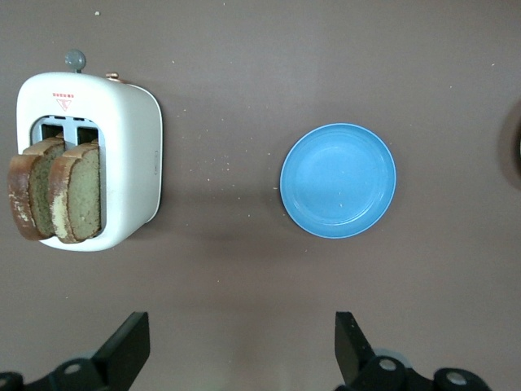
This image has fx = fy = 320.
- Is the gripper to the left of the slice seen at (29, 167) in the image? Reply YES or NO.
= NO
- Is the gripper to the left of the blue plate seen at (339, 170) in the image? Reply YES or NO.
= YES
- How far forward, along the gripper's axis, is the blue plate seen at (339, 170) from the tips of the jaws? (in cm)
= 39.1
- How far forward is the slice seen at (29, 167), measured from the fingertips along where the gripper points? (in cm)
= 16.0
